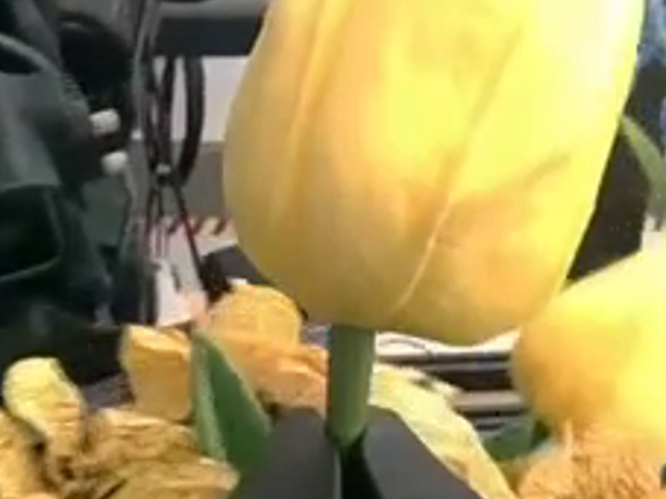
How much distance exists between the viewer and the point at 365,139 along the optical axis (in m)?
0.094

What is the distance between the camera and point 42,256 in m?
0.224

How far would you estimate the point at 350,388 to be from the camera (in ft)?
0.336

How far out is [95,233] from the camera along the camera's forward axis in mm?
237

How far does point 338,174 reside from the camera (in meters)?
0.095

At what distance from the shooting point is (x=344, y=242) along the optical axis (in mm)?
97

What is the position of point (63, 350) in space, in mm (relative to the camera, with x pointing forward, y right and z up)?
(232, -68, -25)

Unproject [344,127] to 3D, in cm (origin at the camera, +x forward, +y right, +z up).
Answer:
(9.4, 0.1, 1.2)

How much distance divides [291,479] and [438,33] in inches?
1.73

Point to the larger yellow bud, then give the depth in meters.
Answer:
[438, 86], 0.093 meters

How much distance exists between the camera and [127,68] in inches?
12.40

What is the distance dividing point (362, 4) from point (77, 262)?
0.158 m

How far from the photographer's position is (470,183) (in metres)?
0.094
